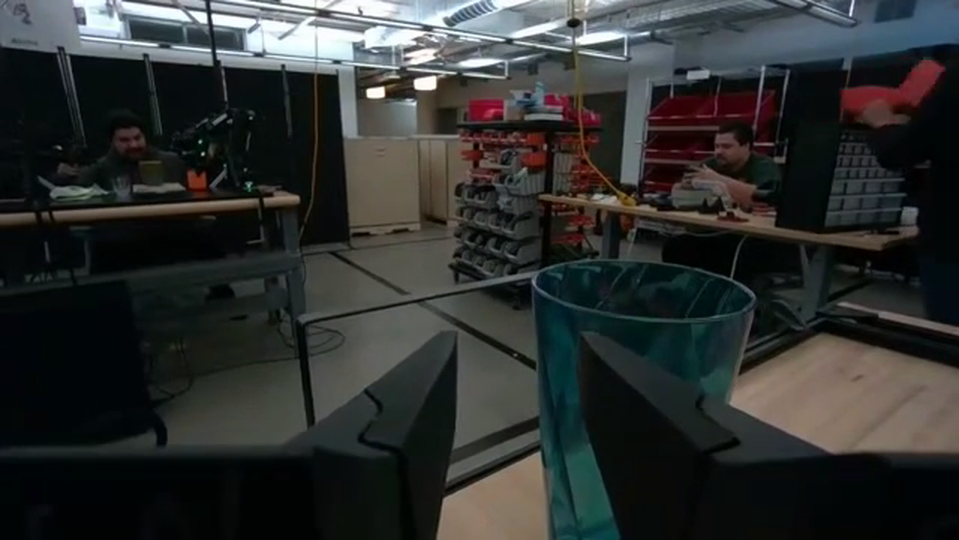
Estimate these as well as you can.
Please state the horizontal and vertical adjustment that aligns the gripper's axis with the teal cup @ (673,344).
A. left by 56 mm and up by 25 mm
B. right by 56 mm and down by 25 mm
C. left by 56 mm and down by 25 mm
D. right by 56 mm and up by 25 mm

B

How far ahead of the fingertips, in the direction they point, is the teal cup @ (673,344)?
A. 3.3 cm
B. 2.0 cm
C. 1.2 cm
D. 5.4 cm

D

